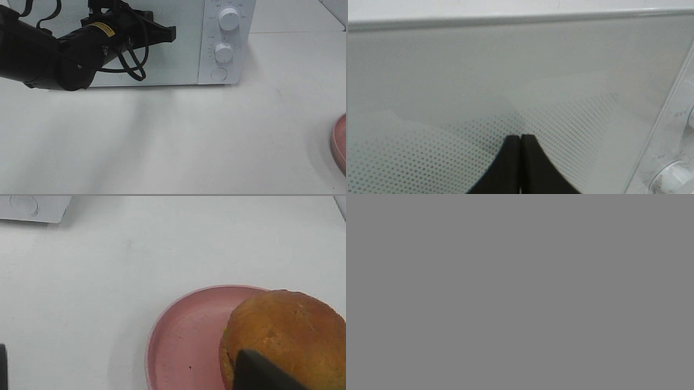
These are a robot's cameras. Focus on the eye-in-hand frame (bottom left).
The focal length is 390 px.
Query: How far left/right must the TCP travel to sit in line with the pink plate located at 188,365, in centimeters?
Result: 6.8 centimeters right
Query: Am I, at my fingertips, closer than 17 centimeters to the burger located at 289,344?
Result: No
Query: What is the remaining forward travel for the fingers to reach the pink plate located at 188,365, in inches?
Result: 9.1 inches
